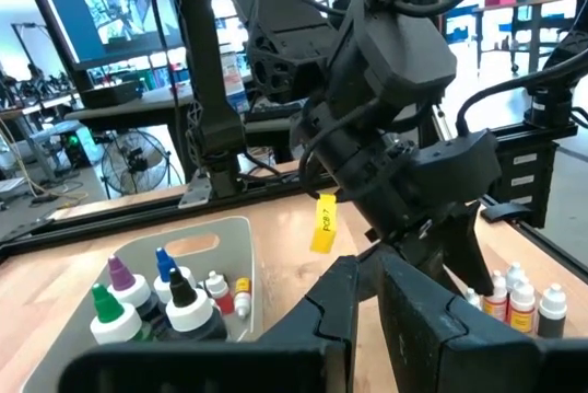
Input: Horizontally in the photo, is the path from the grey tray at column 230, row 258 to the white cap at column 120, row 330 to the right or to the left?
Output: left
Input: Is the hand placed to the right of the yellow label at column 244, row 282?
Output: yep
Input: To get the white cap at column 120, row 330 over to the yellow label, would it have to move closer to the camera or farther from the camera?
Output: farther
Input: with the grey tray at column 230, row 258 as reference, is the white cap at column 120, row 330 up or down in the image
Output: down
